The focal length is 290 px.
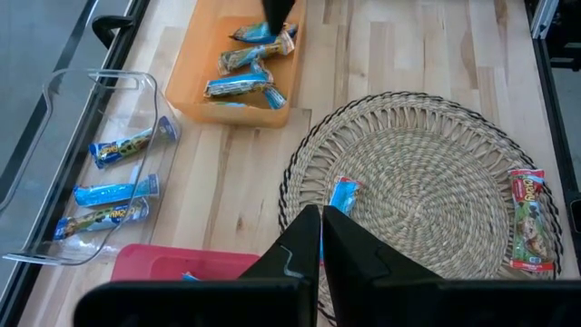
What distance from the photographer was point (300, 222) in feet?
0.289

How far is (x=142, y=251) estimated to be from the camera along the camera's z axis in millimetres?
379

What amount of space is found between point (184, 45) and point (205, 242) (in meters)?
0.315

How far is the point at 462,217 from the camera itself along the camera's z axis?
402 millimetres

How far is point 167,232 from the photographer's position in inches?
16.81

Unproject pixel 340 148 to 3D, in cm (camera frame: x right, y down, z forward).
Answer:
(7.3, -2.7, 45.1)

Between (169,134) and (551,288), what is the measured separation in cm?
49.9

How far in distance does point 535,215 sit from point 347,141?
0.854 ft

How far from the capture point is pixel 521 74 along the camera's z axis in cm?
48.0

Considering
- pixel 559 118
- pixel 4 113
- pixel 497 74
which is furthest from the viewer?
pixel 4 113

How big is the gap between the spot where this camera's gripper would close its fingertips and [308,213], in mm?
14

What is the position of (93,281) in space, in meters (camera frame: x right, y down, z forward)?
(-0.280, 0.162, 0.409)

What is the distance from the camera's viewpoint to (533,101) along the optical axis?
0.461m

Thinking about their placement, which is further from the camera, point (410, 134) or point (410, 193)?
point (410, 134)

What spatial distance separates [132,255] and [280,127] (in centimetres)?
27.5

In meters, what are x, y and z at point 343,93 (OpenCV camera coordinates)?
(0.084, -0.122, 0.490)

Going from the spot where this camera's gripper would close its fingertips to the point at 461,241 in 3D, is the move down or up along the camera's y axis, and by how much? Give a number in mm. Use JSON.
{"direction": "down", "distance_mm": 81}

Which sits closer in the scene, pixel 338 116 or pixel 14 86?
pixel 338 116

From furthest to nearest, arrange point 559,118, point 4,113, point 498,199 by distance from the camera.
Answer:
point 4,113 > point 559,118 > point 498,199

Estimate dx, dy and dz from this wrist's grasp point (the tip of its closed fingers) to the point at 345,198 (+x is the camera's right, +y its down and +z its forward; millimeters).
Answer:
(61, 25, 292)

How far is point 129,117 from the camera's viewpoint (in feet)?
1.651

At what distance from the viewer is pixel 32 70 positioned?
5.626ft

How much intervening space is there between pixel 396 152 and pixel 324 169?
0.112 metres

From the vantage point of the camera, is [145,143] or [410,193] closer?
[410,193]

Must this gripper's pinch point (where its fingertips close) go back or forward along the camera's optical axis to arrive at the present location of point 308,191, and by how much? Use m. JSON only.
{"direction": "forward", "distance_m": 0.321}

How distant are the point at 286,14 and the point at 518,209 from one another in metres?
0.386

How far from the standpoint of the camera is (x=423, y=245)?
1.287 ft
